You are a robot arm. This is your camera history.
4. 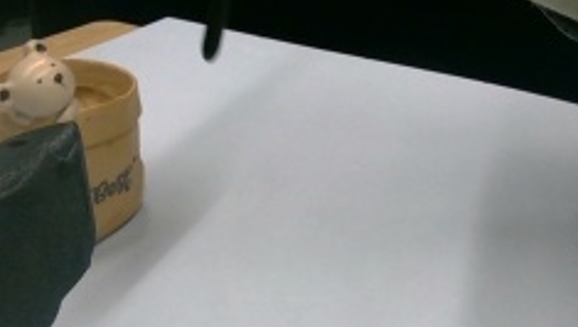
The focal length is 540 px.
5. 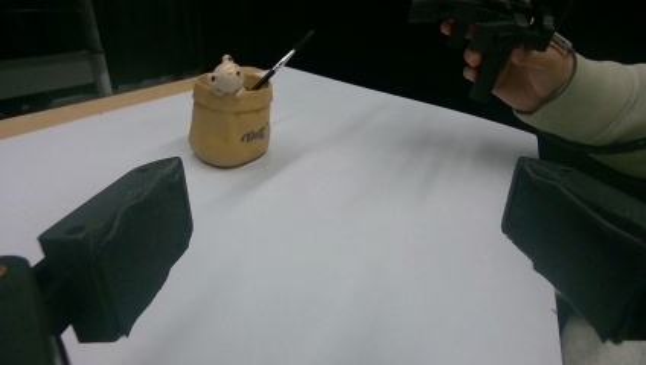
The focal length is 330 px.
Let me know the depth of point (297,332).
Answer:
around 0.19 m
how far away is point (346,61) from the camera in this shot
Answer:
around 1.03 m
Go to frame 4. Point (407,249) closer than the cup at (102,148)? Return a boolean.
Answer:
false
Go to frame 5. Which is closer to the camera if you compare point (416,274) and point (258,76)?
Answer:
point (416,274)
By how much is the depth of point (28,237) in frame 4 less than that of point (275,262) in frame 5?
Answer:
0.17 m
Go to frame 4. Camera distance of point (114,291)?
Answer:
around 0.26 m
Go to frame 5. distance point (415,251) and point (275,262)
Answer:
around 0.11 m
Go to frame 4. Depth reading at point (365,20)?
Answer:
around 0.96 m
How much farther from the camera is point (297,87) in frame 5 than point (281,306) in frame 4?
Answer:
0.35 m
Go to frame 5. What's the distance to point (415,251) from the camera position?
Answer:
around 0.27 m
